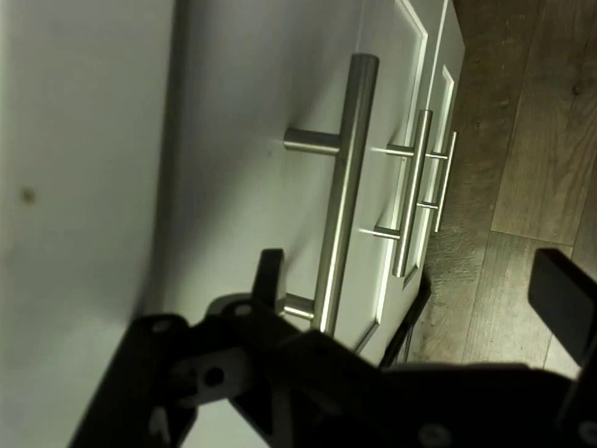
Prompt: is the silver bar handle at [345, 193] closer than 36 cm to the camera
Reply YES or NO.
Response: YES

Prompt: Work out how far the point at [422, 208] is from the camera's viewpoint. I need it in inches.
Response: 29.4 in

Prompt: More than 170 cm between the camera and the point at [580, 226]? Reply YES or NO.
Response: NO

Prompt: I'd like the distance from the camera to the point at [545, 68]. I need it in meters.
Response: 0.814 m

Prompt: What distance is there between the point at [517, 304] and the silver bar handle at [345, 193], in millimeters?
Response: 835 mm

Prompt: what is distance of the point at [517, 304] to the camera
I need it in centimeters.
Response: 89.3 cm

